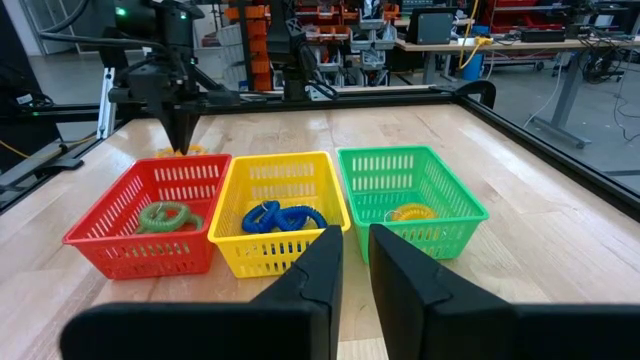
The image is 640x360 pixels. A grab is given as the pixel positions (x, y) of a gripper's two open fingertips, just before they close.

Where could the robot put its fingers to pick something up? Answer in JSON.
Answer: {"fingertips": [[391, 208], [403, 241]]}

